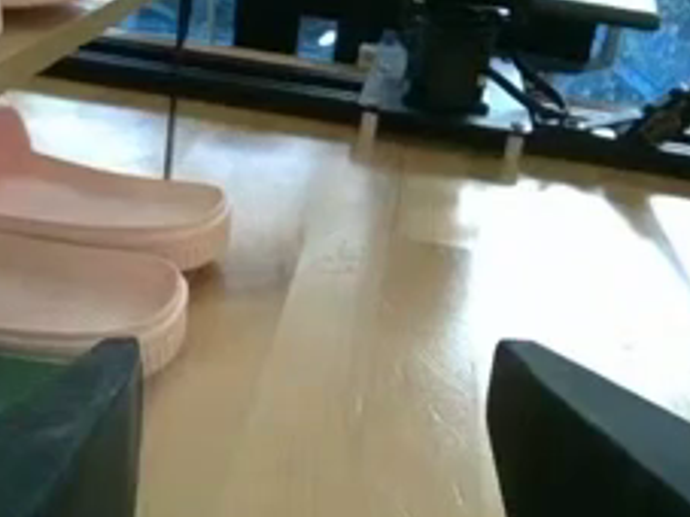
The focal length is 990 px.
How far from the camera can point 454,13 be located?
0.700 m

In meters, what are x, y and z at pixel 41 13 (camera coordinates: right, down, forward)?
(-0.106, -0.085, 0.328)

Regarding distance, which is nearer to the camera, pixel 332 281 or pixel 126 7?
pixel 126 7

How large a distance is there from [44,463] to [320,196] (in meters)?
0.527

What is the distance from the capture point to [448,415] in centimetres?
41.1

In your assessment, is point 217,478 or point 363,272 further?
point 363,272

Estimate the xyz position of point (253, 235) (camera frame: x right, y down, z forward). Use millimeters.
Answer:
(-51, -13, 535)

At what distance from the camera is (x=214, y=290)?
1.557 feet

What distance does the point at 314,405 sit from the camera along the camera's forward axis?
40.1 centimetres

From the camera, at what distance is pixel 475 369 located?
17.52 inches

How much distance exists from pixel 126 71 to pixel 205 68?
6.2 cm

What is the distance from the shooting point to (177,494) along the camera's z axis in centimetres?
33.9

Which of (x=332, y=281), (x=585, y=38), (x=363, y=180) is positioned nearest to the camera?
(x=332, y=281)

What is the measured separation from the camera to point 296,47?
1021 millimetres

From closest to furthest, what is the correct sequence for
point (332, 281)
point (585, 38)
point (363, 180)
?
1. point (332, 281)
2. point (363, 180)
3. point (585, 38)

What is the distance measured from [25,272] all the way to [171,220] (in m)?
0.087

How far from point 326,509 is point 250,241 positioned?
0.688ft

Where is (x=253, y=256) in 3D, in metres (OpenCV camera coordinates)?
(-0.049, -0.001, 0.512)

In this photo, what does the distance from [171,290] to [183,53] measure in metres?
0.397

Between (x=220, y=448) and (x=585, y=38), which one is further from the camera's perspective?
(x=585, y=38)

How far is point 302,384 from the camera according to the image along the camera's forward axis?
1.358 feet

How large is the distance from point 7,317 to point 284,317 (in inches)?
5.24

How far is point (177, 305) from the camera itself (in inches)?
15.88
